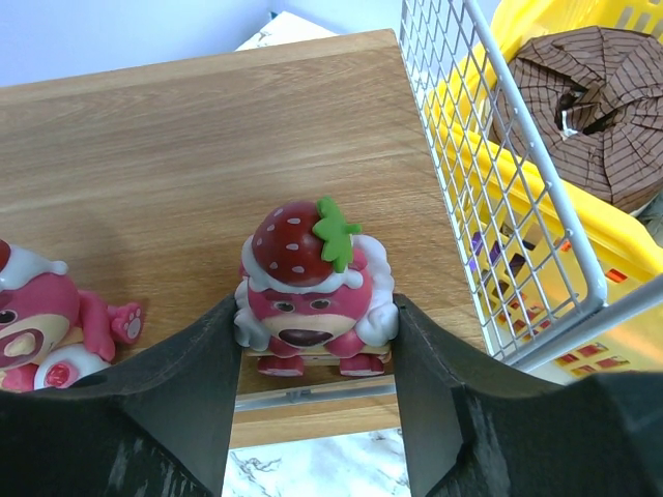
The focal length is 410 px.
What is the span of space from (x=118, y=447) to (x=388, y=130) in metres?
0.170

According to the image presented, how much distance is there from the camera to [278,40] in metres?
0.616

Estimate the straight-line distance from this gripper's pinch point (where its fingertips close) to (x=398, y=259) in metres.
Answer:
0.038

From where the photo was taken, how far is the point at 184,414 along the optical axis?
8.9cm

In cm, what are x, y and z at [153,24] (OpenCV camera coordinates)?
(-23.7, -29.7, 52.7)

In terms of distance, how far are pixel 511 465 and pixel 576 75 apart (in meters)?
0.254

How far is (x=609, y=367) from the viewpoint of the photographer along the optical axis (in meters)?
0.307

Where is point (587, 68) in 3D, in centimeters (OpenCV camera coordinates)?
(14.9, -10.7, 23.6)

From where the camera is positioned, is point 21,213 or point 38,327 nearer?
point 38,327

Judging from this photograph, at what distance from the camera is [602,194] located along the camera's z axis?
0.219 meters

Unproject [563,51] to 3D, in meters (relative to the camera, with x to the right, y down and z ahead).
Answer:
(0.139, -0.121, 0.243)

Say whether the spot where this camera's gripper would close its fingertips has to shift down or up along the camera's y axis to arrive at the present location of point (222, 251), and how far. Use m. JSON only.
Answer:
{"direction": "up", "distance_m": 0.019}

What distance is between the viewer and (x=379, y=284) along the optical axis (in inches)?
4.82

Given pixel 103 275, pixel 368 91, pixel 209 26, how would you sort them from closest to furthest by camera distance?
pixel 103 275 → pixel 368 91 → pixel 209 26

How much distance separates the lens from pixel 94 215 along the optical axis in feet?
0.609

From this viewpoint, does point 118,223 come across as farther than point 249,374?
Yes

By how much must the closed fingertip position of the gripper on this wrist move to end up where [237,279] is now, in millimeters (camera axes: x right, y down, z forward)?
(-33, -8, 16)

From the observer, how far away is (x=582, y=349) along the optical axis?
1.019 feet

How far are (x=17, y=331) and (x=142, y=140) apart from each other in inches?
4.70

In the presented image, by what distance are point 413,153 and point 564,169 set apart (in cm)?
10.3

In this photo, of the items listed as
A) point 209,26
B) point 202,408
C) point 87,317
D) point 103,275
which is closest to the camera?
point 202,408

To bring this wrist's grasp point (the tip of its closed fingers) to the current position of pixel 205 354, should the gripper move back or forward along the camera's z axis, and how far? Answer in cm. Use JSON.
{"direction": "back", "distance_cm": 4.6}

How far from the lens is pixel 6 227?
0.611 ft

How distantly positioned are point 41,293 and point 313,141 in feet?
0.413

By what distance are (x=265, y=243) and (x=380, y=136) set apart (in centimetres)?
11.2

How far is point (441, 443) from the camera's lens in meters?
0.085

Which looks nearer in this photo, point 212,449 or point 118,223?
point 212,449
